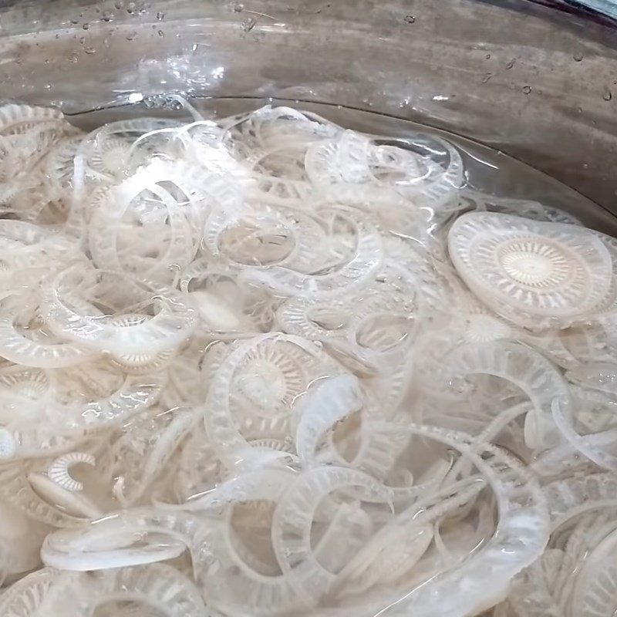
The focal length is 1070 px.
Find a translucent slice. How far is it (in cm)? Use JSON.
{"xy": [531, 268], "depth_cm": 33.9}
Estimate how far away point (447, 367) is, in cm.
32.0
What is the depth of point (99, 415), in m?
0.300
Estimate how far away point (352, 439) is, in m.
0.303
